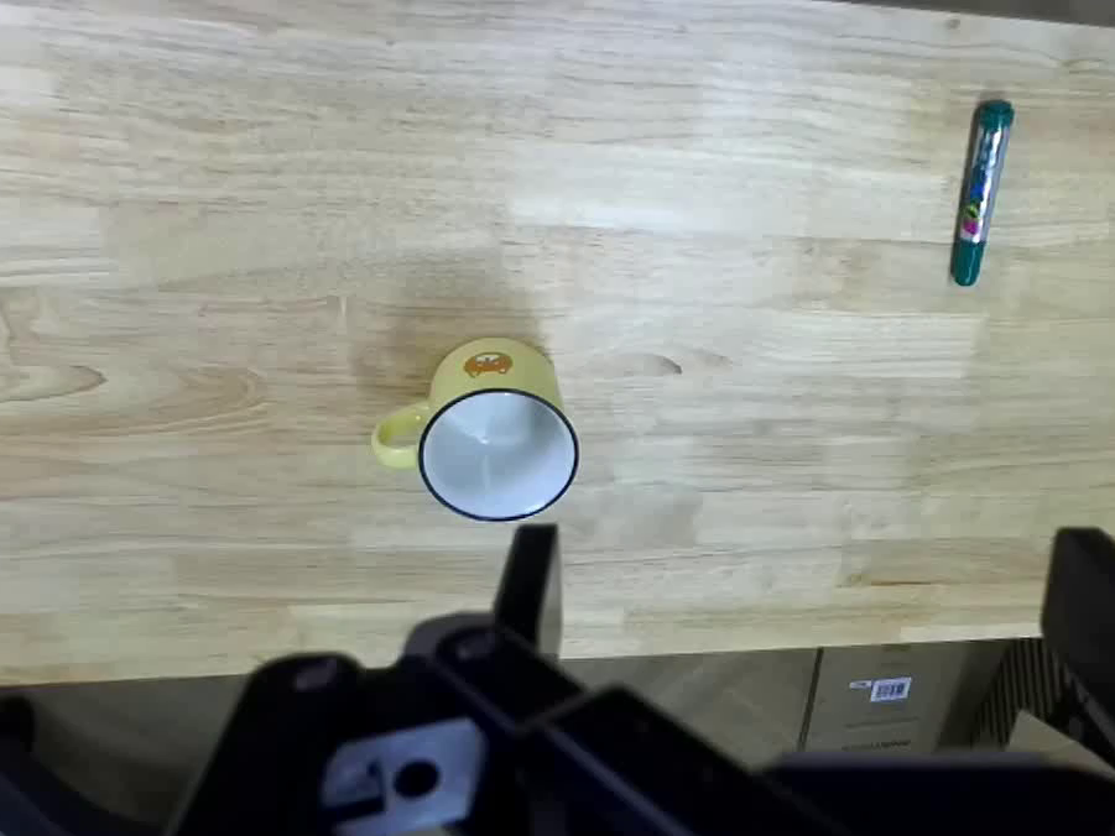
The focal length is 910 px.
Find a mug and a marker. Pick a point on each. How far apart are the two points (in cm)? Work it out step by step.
Mug: pixel (493, 455), depth ≈ 59.5 cm
Marker: pixel (994, 115), depth ≈ 55.9 cm
Gap in the image plane ≈ 37.8 cm
Depth gap = 59.5 - 55.9 = 3.6 cm
Total distance = √(gap in the image plane² + depth gap²) = √(37.8² + 3.6²) = 38.0 cm
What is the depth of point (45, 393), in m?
0.57
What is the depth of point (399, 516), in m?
0.67
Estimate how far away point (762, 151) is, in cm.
56.1
